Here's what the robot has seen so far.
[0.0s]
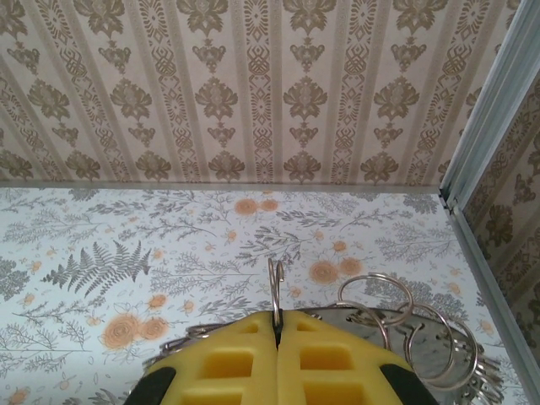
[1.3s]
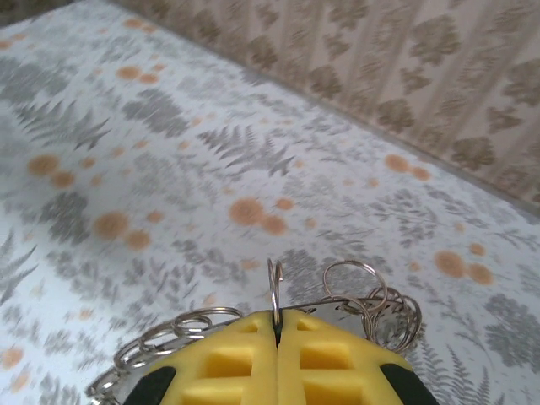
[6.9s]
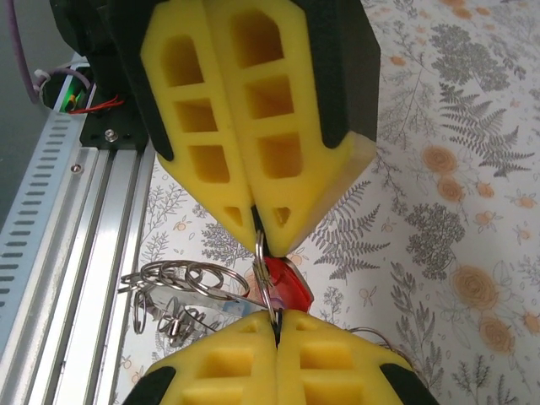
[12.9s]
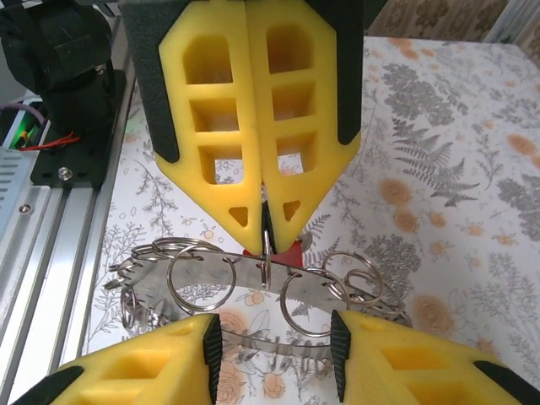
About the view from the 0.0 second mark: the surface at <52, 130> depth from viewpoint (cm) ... 58.5
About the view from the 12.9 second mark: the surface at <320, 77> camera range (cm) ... 7.8
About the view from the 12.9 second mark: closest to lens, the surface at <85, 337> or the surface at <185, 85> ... surface at <185, 85>
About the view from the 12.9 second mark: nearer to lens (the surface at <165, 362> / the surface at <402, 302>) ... surface at <165, 362>
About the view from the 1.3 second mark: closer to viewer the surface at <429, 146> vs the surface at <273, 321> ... surface at <273, 321>
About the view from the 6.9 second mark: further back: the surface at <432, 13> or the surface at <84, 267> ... surface at <432, 13>
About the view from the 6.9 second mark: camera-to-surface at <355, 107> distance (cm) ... 6.5
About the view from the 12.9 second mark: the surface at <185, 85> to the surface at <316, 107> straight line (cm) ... 3.2
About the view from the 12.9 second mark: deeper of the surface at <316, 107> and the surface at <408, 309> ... surface at <408, 309>
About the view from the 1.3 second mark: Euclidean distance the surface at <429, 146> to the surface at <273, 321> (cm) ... 58.2
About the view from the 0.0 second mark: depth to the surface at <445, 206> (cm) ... 56.9
